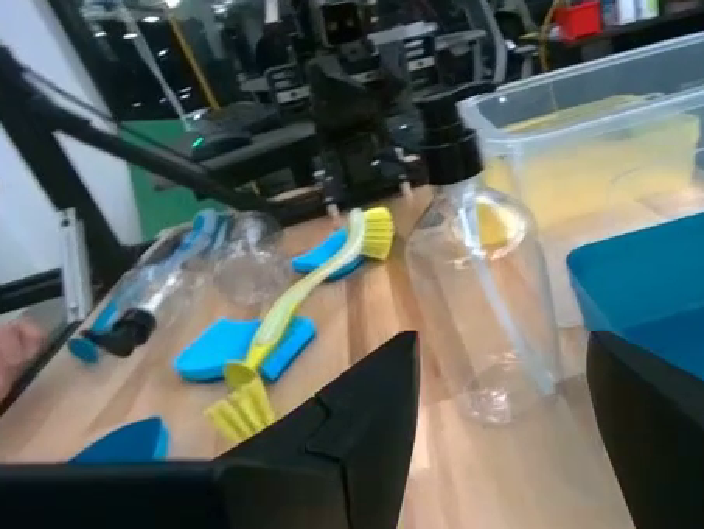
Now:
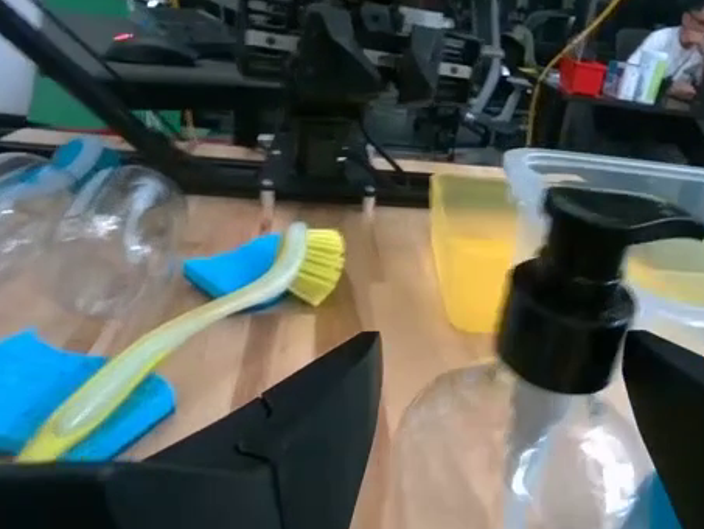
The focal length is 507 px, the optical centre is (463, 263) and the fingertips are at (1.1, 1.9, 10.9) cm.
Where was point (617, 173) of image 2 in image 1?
[554, 82]
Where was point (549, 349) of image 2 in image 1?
[444, 164]
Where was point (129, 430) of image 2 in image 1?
[294, 345]
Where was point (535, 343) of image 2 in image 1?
[438, 163]
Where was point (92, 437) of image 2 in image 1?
[276, 350]
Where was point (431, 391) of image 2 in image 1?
[419, 223]
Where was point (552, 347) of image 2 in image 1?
[445, 161]
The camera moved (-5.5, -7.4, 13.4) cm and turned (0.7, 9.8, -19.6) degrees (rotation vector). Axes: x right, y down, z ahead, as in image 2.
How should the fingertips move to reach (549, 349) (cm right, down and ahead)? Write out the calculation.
In image 1: (444, 164)
Lens distortion: small
With the camera's turn undone = (444, 164) rotated by (-0.7, -9.8, 19.6) degrees = (392, 153)
Shift in y = 153 - 349 = -196 px
Pixels from centre = 153 - 263 = -110 px
Depth = (focal length * move down - pixels from centre * move ahead) / shift = (507 * (-7.4) - (-110) * 13.4) / (-196) = (-3751.8 - (-1474)) / (-196) = -2277.8 / (-196) = 11.6 cm
Right of the camera = (x - centre x) * depth / focal length = (549 - 463) * 11.6 / 507 = 2.0 cm
Down from the camera = (y - centre y) * depth / focal length = (349 - 263) * 11.6 / 507 = 2.0 cm
From the fingertips = (right, down, depth) - fingertips = (2.0, 2.0, 11.6) - (1.1, 1.9, 10.9) = (0.9, 0.1, 0.7) cm
Between the fingers? maybe
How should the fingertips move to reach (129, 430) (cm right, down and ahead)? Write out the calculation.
In image 1: (294, 345)
Lens distortion: small
With the camera's turn undone = (294, 345) rotated by (-0.7, -9.8, 19.6) degrees = (171, 276)
Shift in y = 276 - 430 = -154 px
Pixels from centre = 276 - 263 = 13 px
Depth = (focal length * move down - pixels from centre * move ahead) / shift = (507 * (-7.4) - 13 * 13.4) / (-154) = (-3751.8 - 174.2) / (-154) = -3926 / (-154) = 25.5 cm
Right of the camera ≈ -17.0 cm
Down from the camera ≈ 8.5 cm
From the fingertips = (right, down, depth) - fingertips = (-17.0, 8.5, 25.5) - (1.1, 1.9, 10.9) = (-18.1, 6.6, 14.6) cm
Between the fingers? no
